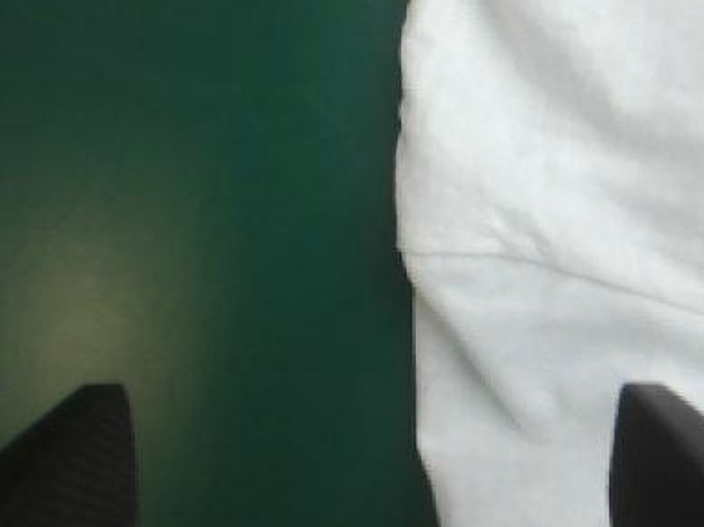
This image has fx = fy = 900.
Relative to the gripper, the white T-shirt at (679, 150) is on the right.
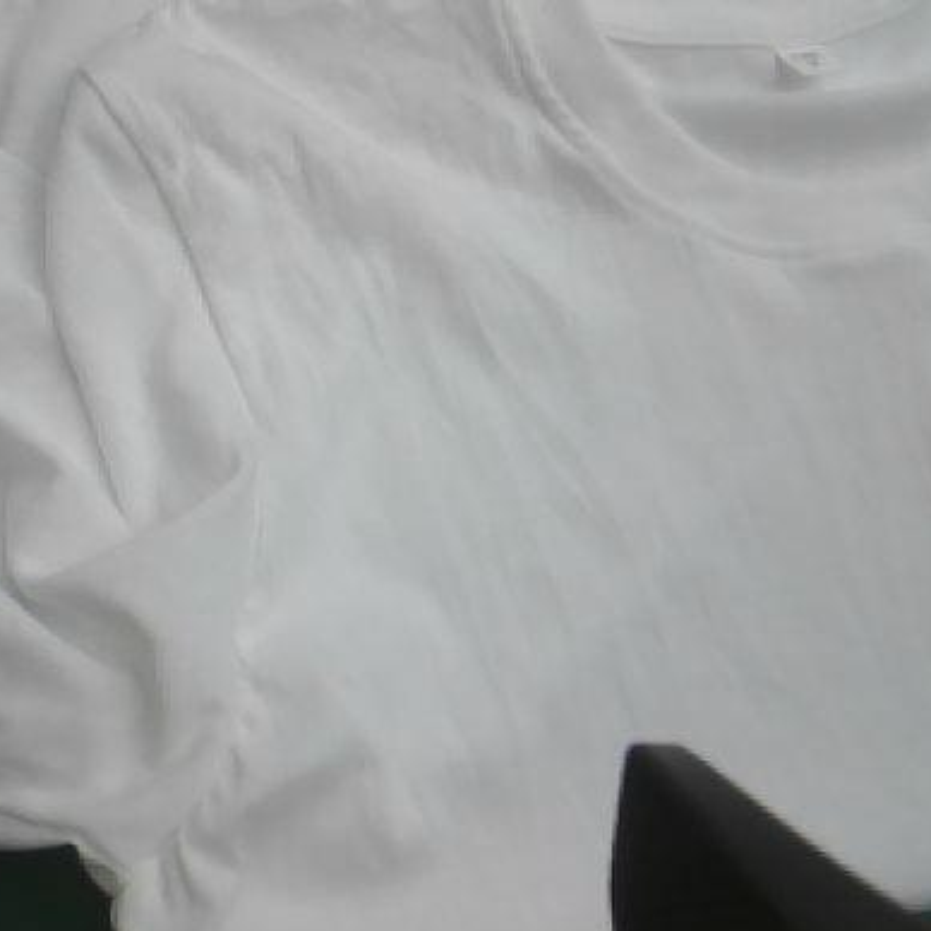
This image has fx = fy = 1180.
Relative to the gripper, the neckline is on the right.
